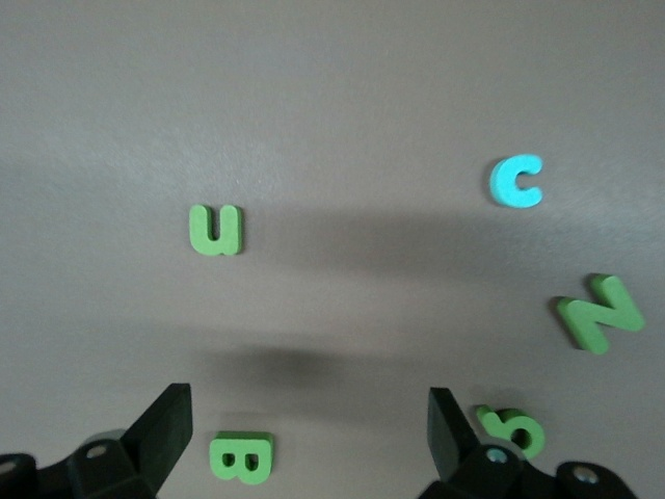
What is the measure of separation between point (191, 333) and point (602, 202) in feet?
0.705

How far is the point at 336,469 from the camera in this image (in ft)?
0.695

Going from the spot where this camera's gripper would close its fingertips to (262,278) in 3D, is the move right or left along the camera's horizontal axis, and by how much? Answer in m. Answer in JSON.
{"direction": "left", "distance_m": 0.026}

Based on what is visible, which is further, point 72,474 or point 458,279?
point 458,279

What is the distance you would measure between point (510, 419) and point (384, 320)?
81 mm

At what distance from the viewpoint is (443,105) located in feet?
0.630

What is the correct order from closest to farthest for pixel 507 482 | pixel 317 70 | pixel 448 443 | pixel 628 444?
pixel 507 482
pixel 448 443
pixel 317 70
pixel 628 444

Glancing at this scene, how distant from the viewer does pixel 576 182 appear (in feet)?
0.643

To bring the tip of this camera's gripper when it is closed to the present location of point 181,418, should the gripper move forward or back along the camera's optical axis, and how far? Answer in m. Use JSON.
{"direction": "back", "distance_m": 0.023}

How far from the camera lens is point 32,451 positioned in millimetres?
210

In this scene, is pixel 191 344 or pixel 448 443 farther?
pixel 191 344

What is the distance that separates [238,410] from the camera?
0.208 m

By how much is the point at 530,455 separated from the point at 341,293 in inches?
5.00

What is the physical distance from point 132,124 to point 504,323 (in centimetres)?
20.8

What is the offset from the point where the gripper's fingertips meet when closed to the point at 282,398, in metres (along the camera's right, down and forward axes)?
(-0.017, 0.012, 0.043)

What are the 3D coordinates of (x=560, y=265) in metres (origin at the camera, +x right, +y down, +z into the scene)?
(0.113, 0.006, 0.201)

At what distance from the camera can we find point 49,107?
19.1 cm

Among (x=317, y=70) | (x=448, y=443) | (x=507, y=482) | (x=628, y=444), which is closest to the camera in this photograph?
(x=507, y=482)

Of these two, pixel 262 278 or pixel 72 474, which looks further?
pixel 262 278

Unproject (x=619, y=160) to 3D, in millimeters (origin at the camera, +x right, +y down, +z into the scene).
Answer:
(139, -46, 195)

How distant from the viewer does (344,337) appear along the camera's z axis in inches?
8.04

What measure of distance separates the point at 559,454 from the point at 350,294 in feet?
0.463

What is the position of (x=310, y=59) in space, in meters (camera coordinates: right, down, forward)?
(-0.012, -0.092, 0.190)

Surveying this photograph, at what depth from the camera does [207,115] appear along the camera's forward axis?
192 mm

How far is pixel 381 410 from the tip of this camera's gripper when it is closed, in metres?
0.059

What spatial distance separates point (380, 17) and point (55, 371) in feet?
0.784

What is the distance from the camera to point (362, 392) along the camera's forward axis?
0.680 feet
